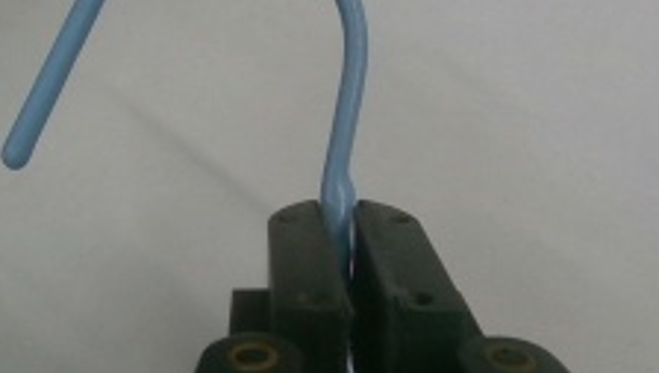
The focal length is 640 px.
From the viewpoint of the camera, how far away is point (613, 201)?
18.6cm

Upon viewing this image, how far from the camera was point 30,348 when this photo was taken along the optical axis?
0.154 meters

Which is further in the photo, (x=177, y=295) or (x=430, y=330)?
(x=177, y=295)

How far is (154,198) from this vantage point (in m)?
0.173

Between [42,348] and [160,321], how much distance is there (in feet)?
0.099

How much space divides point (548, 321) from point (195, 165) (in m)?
0.104

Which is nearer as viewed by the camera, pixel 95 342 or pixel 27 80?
pixel 95 342

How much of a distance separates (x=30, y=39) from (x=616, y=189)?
176 millimetres

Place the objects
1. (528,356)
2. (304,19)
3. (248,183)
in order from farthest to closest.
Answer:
(304,19), (248,183), (528,356)

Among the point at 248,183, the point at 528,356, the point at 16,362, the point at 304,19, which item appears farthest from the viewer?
the point at 304,19

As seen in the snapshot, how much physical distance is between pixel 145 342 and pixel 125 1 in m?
0.106

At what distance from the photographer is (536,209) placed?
183 mm

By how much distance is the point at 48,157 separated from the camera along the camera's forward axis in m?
0.175

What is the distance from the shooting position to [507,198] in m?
0.183

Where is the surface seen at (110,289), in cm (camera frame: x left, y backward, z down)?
(5.7, -16.2, 2.7)

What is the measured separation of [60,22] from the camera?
192 millimetres

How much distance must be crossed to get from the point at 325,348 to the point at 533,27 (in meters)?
0.163

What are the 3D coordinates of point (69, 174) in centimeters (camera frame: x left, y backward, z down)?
(7.3, -17.3, -0.3)

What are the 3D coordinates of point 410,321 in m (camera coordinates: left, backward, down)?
(-0.009, -0.072, 0.015)

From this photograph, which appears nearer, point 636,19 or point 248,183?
point 248,183

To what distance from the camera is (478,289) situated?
0.172 metres

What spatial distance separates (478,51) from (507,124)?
0.026m

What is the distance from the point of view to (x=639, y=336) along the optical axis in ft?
0.562
